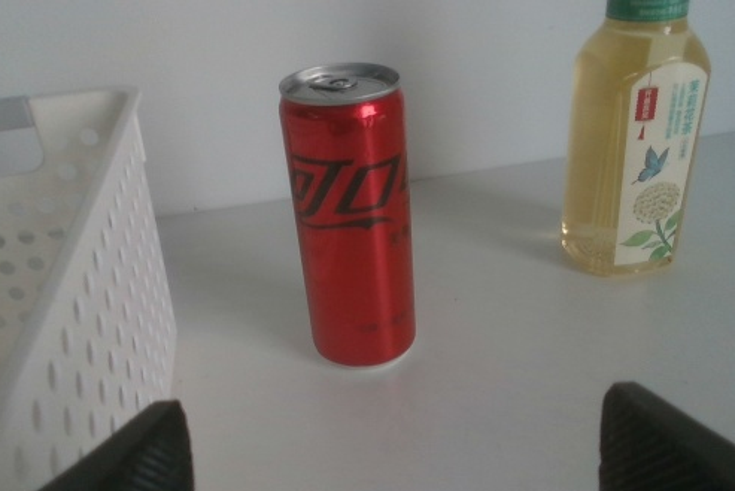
the red can @ (351, 212) forward separation from fingertips along the approach axis: 18.4 cm
the dustbin @ (42, 300) forward separation from fingertips along the approach axis: 5.6 cm
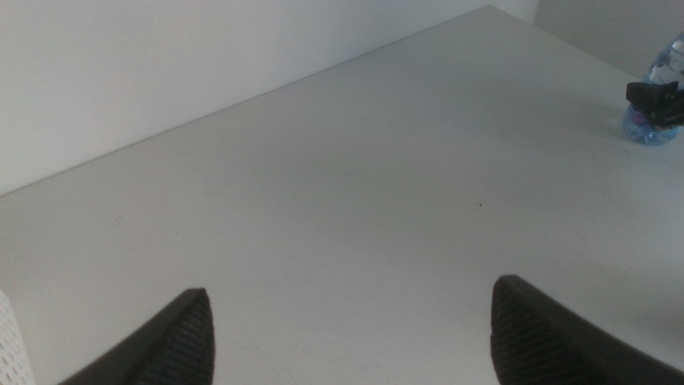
the dustbin @ (5, 337) forward separation from fingertips along the approach axis: 25.6 cm
